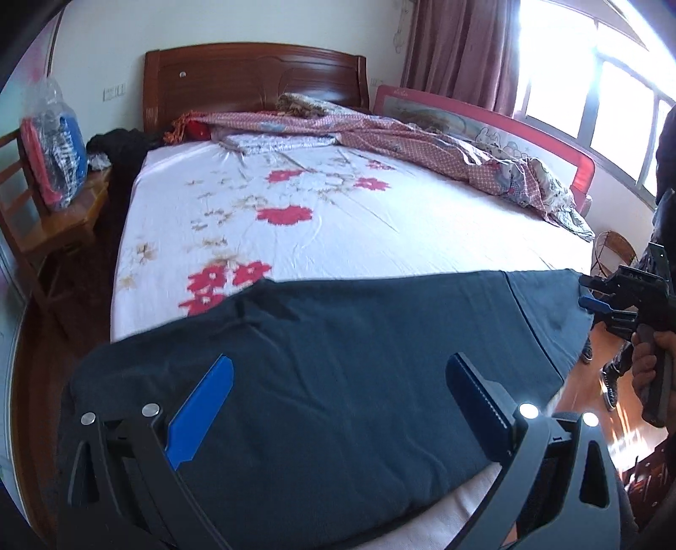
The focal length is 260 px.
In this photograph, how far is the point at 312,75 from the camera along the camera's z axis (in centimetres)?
154.3

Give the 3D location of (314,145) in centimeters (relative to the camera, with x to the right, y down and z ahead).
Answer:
(-9.5, -57.1, 96.2)

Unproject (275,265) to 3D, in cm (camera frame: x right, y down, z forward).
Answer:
(-8.7, -2.7, 35.7)

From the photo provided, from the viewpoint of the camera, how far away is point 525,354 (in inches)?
9.34

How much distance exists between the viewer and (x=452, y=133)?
145.9cm

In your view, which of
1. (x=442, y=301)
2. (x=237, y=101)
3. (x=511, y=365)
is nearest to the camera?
(x=511, y=365)

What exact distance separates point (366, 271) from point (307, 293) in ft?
0.405

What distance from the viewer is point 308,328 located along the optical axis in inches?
9.34

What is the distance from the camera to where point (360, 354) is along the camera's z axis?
0.750ft

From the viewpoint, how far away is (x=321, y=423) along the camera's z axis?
0.569 feet

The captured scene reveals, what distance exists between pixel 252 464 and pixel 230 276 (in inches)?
9.72

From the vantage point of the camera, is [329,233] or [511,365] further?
[329,233]

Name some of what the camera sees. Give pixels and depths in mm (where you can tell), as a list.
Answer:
- bed [421,219]: 542 mm
- bright window [599,75]
- crumpled quilt [421,139]: 963 mm
- headboard [254,81]: 1338 mm
- pants [363,364]: 223 mm
- wooden chair [55,216]

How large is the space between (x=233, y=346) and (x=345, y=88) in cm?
232.1

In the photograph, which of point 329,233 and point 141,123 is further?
point 141,123

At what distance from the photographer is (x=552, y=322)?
28.4 cm

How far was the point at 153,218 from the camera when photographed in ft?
1.397

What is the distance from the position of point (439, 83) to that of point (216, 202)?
2.485 meters
